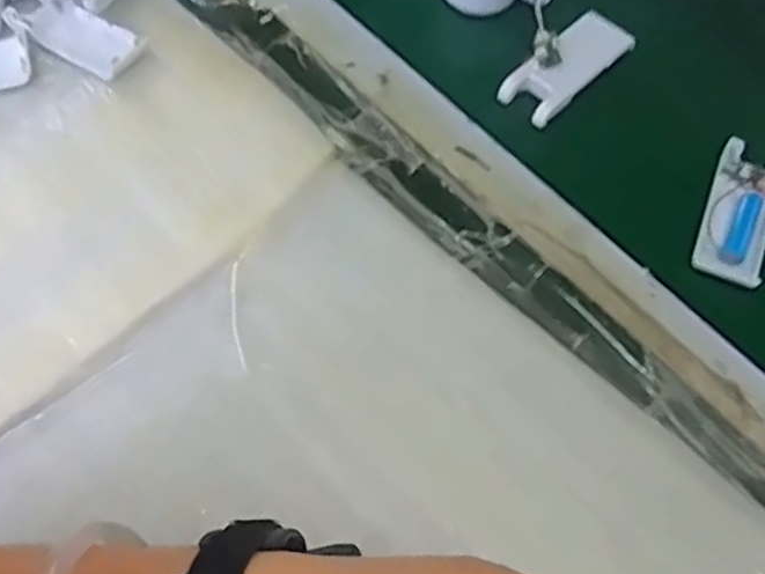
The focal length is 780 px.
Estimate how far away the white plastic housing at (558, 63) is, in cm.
52.3
